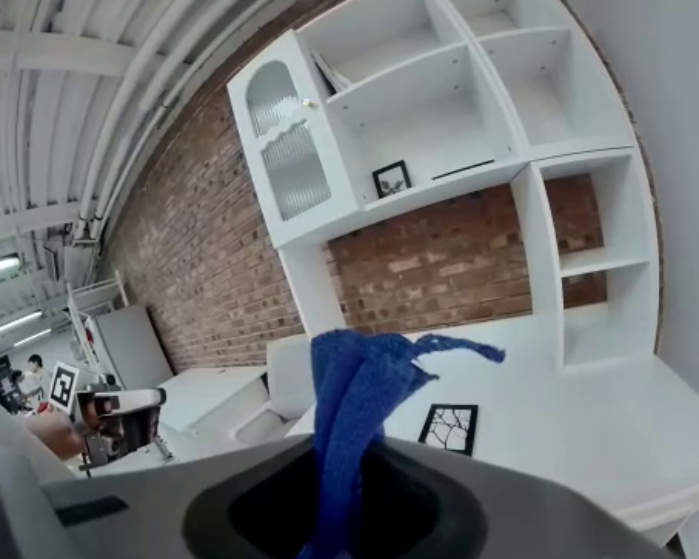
Point to the cloth, then give the depth in inches.
Answer: 353,391, 3.0 inches
